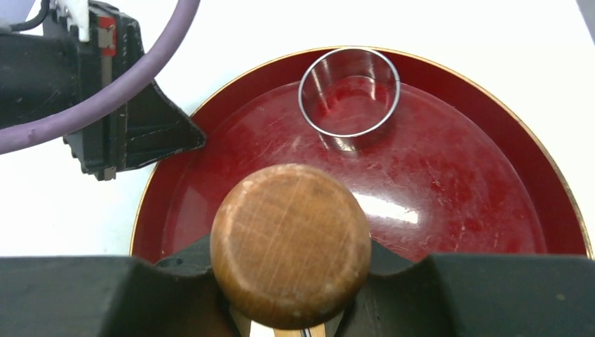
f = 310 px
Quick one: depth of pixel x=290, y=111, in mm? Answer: 264
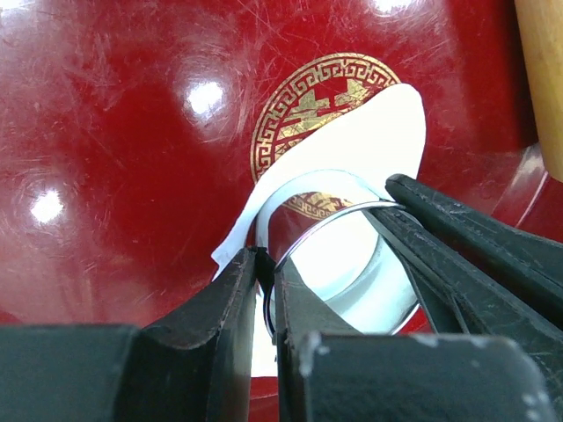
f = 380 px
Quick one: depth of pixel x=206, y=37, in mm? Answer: 117
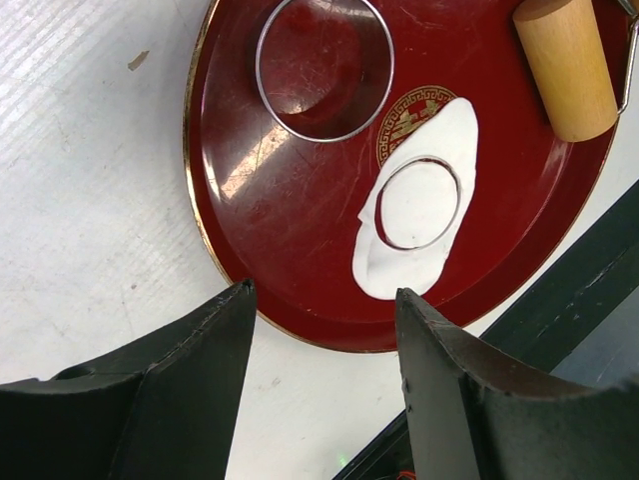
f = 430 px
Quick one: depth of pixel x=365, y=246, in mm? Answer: 297
